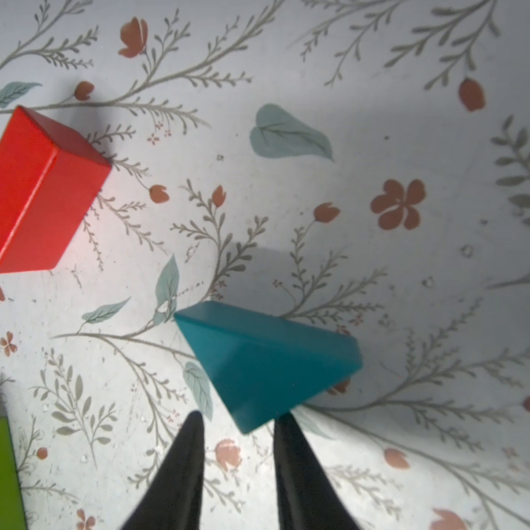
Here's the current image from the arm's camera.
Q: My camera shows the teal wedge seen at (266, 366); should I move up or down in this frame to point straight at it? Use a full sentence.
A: The gripper, to aim squarely at the teal wedge seen at (266, 366), must move in the image up.
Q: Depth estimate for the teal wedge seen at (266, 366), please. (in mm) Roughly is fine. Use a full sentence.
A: In camera coordinates, the teal wedge seen at (266, 366) has a depth of 85 mm.
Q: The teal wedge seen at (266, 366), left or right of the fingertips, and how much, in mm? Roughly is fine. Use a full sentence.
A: The left-right offset of the teal wedge seen at (266, 366) with respect to the end effector is 6 mm to the right.
